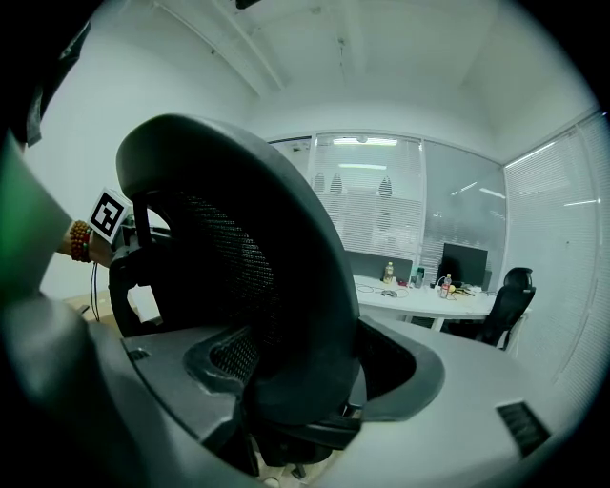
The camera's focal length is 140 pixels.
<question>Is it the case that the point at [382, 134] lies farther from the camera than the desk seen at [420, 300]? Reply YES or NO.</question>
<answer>YES.</answer>
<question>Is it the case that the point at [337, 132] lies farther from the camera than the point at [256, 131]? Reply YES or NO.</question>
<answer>NO.</answer>
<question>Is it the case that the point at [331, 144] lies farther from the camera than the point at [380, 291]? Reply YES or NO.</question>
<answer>YES.</answer>
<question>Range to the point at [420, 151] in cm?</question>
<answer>Roughly 115 cm.</answer>
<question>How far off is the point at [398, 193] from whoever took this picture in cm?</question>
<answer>Roughly 129 cm.</answer>
